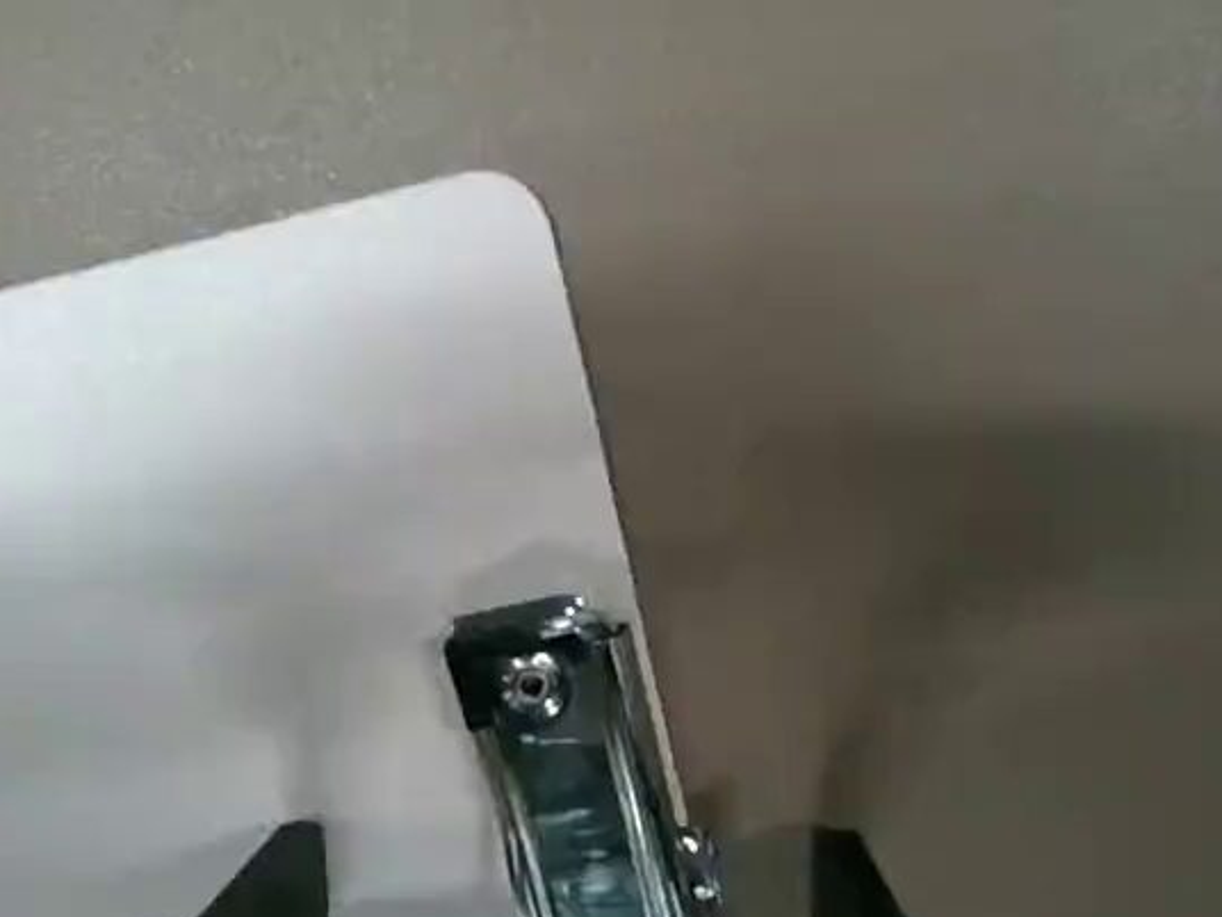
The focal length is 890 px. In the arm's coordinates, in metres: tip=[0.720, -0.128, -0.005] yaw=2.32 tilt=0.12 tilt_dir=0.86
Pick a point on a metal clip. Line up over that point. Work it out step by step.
Metal clip: pixel (575, 847)
Spot straight below the gripper: (575, 847)
Offset right in the image ≈ 0.002 m
Offset up in the image ≈ 0.011 m
Image right, in the arm's axes = (cos(yaw), sin(yaw)) = (cos(2.32), sin(2.32)) = (-0.681, 0.732)
Image up, in the arm's axes = (-sin(yaw), cos(yaw)) = (-0.732, -0.681)
Move = offset right × image right + offset up × image up = 0.002 × (-0.681, 0.732) + 0.011 × (-0.732, -0.681) = (-0.009, -0.006) m
New position = tip + move = (0.720, -0.128) + (-0.009, -0.006) = (0.711, -0.134) m
Distance to move = √((-0.009)² + (-0.006)²) = 0.011 m
Lined up before the move (within 0.02 m)? 0.011 < 0.02, so yes
